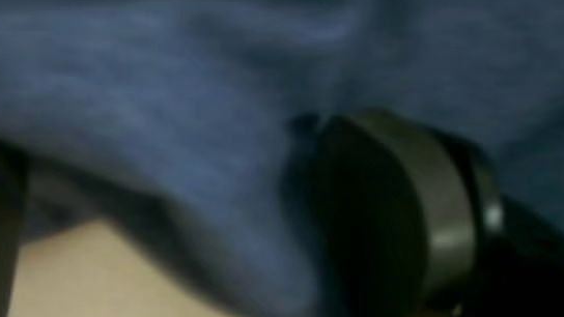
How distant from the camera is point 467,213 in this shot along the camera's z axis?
0.079 m

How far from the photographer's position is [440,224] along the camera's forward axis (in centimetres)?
7.7

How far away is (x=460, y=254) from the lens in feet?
0.255

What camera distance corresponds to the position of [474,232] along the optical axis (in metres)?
0.078
